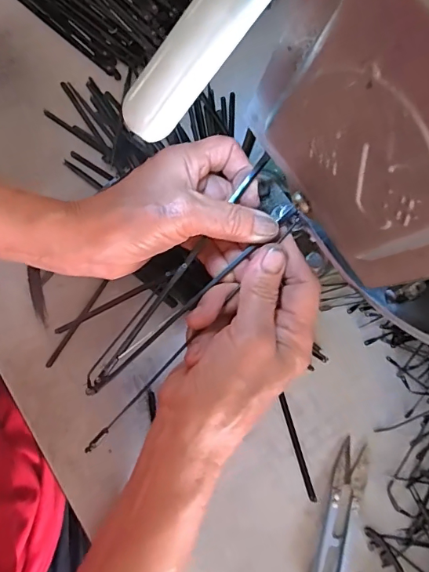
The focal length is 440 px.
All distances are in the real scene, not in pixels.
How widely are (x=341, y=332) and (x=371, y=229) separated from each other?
0.652 feet

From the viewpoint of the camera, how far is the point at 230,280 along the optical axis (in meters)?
0.272

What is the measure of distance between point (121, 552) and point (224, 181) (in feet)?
0.715

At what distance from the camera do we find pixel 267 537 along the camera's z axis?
318 millimetres

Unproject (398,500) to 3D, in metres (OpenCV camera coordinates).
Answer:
(0.118, 0.136, 0.333)

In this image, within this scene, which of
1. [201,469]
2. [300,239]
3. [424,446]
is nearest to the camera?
[201,469]

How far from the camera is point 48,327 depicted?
30.8 centimetres

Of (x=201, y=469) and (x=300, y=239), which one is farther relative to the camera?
(x=300, y=239)

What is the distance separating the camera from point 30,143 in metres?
0.313

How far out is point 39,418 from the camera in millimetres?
301

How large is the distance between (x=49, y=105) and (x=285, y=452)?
1.013 feet

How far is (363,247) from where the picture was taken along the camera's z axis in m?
0.165

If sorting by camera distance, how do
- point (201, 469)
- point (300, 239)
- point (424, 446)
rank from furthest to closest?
1. point (424, 446)
2. point (300, 239)
3. point (201, 469)

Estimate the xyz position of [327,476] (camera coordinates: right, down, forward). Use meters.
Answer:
(0.071, 0.121, 0.326)

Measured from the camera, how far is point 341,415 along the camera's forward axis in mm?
334

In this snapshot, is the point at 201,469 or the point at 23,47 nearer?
the point at 201,469

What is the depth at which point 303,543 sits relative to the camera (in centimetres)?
32.0

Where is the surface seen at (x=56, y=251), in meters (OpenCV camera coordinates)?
(-0.091, -0.022, 0.238)

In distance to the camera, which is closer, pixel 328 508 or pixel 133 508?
pixel 133 508

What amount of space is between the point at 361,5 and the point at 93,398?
0.282 metres

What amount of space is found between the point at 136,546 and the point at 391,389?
19.8 centimetres

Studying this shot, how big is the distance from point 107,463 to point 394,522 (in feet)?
0.635

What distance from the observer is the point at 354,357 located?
13.35 inches
